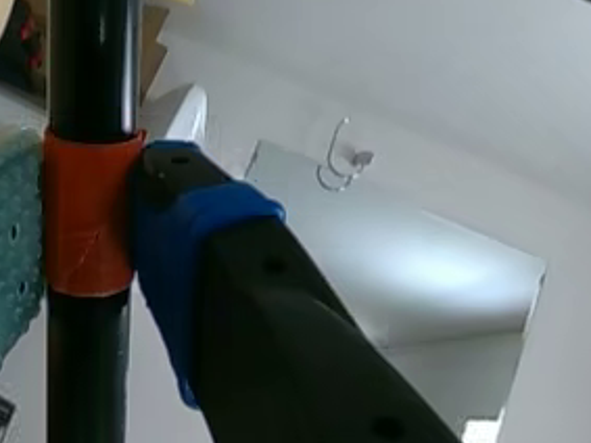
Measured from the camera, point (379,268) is 96 in away.
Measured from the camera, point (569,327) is 98 in away.
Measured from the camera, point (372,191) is 98 in away.
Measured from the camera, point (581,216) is 100 in away.
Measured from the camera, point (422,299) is 97 in away.
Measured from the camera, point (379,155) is 98 in away.
